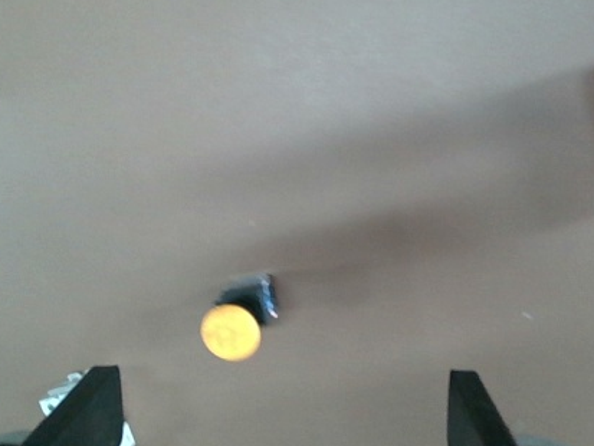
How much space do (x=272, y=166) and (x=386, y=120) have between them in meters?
0.094

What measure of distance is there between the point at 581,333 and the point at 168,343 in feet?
1.092

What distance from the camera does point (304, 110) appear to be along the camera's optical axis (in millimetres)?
421

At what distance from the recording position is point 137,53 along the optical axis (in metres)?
0.429

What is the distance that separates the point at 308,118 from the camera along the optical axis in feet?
1.385

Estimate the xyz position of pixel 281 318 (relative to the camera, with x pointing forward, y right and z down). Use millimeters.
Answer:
(460, -12, 77)

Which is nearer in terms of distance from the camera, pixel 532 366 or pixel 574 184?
pixel 574 184

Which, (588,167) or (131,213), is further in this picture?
(131,213)

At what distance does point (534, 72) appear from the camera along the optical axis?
0.393 metres

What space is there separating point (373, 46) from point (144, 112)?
0.606 feet

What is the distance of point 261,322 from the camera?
1.382 ft

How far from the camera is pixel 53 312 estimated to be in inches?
19.11

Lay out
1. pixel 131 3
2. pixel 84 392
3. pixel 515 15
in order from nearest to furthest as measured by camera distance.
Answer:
pixel 84 392, pixel 515 15, pixel 131 3

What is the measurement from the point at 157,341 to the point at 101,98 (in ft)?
0.670

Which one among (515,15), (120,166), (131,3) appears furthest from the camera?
(120,166)

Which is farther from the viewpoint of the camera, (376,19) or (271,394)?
(271,394)

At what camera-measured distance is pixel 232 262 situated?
1.495 ft

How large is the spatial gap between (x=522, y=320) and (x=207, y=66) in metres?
0.314

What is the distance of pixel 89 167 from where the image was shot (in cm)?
45.4

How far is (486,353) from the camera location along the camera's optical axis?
1.453 feet

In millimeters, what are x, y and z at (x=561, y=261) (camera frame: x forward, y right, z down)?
(420, 204, 29)

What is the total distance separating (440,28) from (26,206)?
1.180ft

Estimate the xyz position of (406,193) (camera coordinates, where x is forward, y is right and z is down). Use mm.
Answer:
(424, 84, -23)
